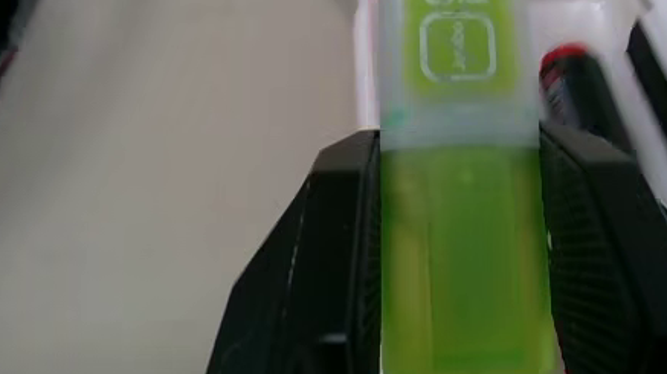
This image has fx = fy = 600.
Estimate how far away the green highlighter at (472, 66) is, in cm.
9.5
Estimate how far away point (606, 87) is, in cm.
17.6
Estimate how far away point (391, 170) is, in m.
0.091
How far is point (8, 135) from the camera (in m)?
0.186
